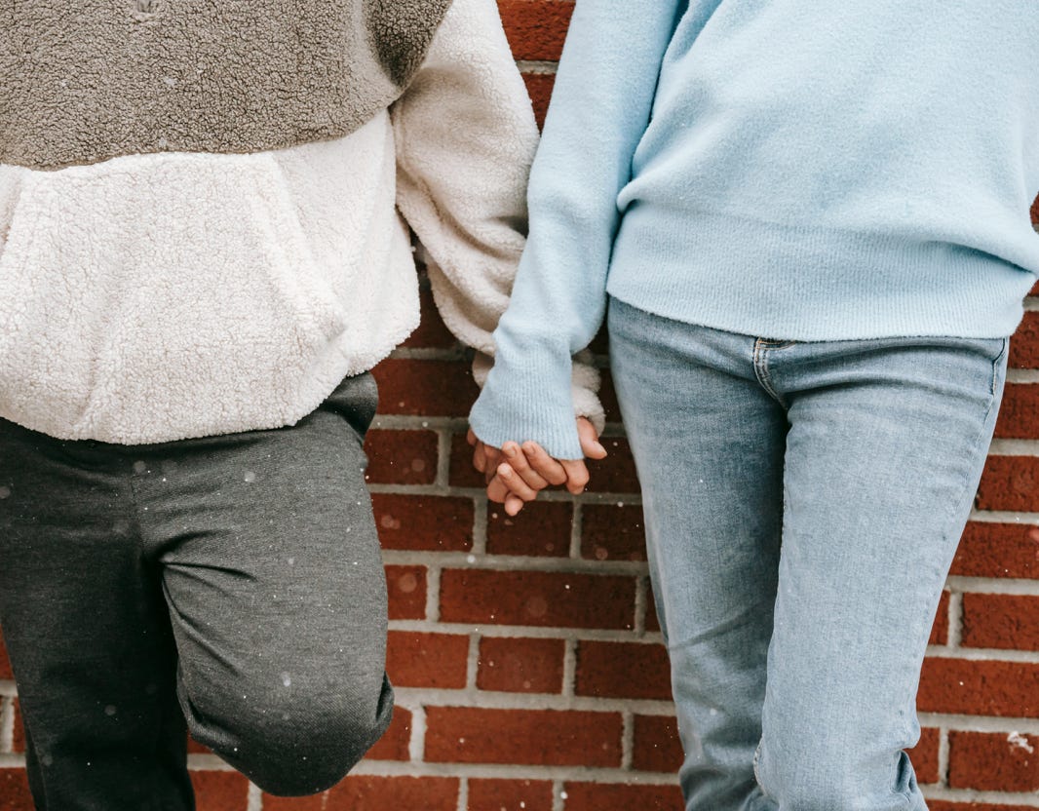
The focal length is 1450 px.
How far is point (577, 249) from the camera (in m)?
1.241
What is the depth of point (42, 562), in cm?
118.7
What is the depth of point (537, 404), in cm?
123.5
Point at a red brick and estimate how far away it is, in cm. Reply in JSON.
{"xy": [536, 598], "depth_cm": 148.0}
